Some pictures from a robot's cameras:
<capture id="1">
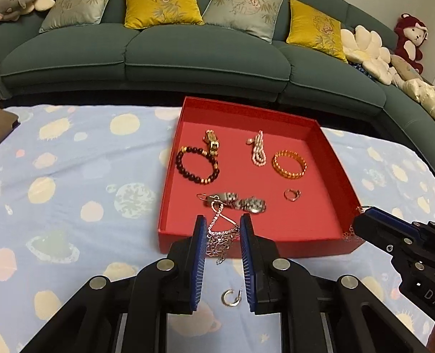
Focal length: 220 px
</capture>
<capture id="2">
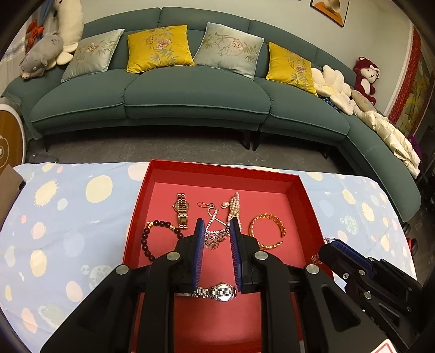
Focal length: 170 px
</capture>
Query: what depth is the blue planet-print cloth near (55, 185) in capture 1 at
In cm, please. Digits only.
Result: 23.7
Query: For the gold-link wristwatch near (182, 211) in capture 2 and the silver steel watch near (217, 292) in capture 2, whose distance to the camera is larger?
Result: gold-link wristwatch
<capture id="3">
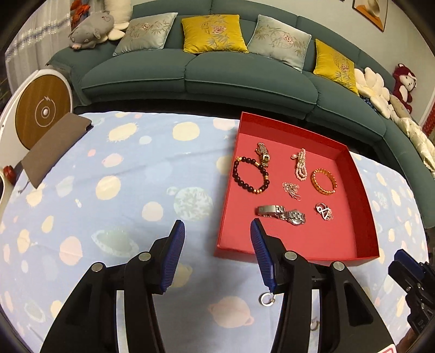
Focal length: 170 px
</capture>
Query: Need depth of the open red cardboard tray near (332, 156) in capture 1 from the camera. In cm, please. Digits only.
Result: 31.4
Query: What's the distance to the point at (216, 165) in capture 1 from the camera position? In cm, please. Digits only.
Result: 30.7
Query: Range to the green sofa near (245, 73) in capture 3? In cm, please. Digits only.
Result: 68.0
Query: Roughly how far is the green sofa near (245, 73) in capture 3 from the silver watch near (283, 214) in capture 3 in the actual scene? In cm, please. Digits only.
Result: 73.2
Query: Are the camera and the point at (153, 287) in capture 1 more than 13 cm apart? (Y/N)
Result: N
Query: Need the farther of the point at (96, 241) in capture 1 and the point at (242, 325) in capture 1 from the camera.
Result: point at (96, 241) in capture 1
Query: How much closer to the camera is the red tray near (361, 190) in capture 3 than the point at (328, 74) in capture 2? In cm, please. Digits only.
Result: 80.0
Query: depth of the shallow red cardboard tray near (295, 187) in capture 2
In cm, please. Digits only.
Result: 26.5
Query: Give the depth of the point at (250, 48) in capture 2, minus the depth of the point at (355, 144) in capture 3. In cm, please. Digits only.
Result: -23.9
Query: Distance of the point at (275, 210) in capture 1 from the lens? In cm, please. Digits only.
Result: 27.9
